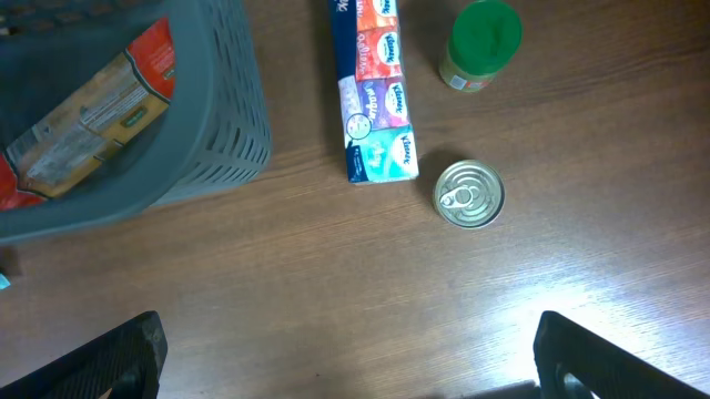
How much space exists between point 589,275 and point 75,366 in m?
0.480

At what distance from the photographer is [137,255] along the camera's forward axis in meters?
0.453

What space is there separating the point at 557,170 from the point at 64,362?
46.3 centimetres

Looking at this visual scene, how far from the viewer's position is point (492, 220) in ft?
1.284

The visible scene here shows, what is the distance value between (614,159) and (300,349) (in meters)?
0.433

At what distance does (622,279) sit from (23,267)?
2.428 feet

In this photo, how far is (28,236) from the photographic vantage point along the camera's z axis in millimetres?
164

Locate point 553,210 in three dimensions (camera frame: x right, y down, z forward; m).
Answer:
(0.235, 0.013, 0.418)

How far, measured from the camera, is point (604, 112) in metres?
0.416

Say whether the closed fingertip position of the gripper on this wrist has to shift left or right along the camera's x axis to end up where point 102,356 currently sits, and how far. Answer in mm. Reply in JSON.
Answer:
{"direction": "left", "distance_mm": 50}

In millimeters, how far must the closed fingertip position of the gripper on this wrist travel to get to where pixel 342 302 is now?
351

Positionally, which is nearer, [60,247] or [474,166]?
[474,166]

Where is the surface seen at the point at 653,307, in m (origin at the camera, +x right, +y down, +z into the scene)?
(0.345, 0.125, 0.407)

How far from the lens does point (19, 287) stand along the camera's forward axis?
463mm

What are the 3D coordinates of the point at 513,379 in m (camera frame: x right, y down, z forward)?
(0.188, 0.212, 0.417)

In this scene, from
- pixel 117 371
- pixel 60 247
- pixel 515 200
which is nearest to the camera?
pixel 117 371

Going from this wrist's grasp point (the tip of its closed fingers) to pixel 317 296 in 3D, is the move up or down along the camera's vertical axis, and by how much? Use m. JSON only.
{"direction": "down", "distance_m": 0.084}

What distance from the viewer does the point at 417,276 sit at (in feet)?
1.403

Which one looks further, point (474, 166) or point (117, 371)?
point (474, 166)

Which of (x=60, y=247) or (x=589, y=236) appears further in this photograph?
(x=60, y=247)

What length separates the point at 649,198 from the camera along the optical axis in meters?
0.410

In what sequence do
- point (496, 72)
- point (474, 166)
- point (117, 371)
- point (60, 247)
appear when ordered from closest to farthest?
1. point (117, 371)
2. point (496, 72)
3. point (474, 166)
4. point (60, 247)

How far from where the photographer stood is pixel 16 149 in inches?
15.86

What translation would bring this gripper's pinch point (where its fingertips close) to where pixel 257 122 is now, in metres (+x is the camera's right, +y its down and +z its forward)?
(-0.090, -0.108, 0.250)

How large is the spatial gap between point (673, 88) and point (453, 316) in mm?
367

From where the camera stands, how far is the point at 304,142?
44.1 centimetres

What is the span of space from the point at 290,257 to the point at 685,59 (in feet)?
1.689
